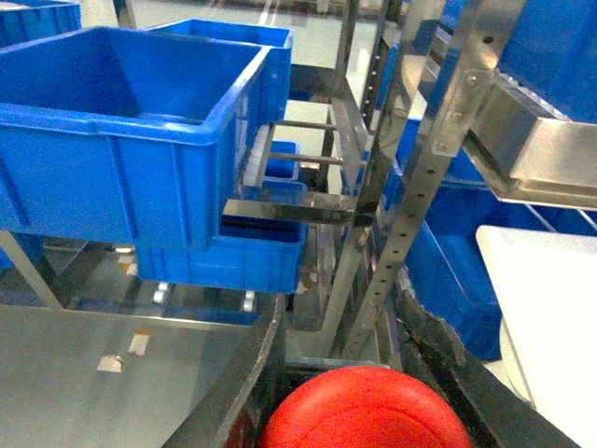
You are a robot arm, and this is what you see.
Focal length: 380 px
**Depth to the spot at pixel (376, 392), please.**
0.069 meters

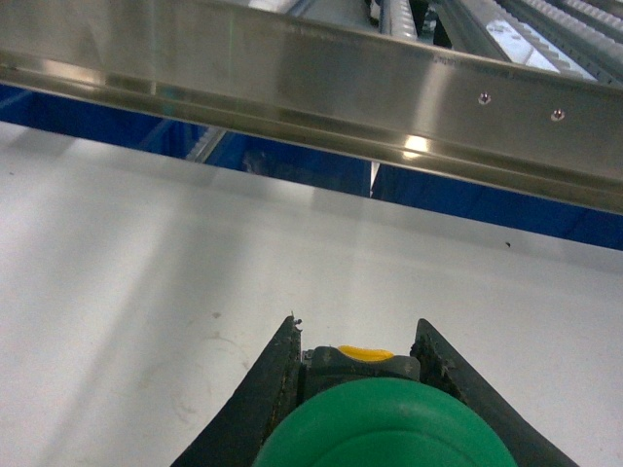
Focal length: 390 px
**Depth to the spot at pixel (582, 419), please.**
0.301 meters

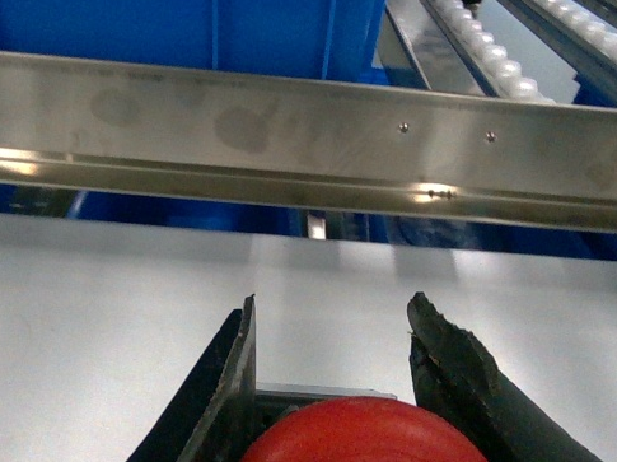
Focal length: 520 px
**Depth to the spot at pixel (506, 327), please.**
0.426 meters

